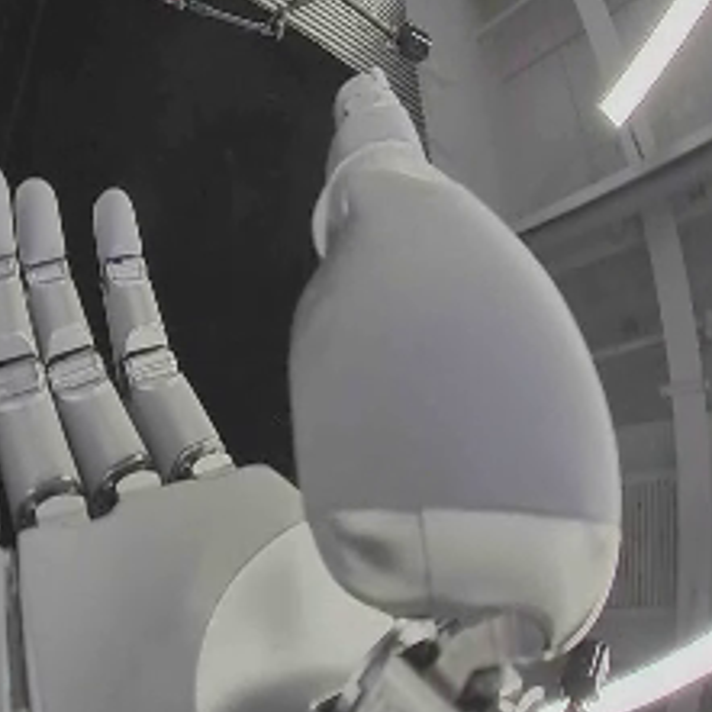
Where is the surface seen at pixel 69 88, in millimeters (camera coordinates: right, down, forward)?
(-707, -516, 821)

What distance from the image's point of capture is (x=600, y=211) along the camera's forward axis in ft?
6.865

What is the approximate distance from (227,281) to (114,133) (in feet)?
1.484

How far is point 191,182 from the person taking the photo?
1.071 meters

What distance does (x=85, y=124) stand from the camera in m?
0.860

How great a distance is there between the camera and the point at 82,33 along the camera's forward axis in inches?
32.35

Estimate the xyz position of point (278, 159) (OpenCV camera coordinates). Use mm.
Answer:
(-230, -480, 1255)

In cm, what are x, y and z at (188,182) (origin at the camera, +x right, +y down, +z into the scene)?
(-44.9, -37.0, 106.5)

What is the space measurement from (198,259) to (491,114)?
2.230 m

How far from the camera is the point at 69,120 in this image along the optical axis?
83.1 centimetres

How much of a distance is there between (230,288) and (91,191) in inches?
17.28

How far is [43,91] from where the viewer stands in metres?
0.777

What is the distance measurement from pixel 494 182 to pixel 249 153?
1827mm

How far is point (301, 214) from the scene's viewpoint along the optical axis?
1322mm

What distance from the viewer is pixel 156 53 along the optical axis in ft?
3.165

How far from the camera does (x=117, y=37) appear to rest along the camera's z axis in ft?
2.911

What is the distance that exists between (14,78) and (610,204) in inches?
100.14
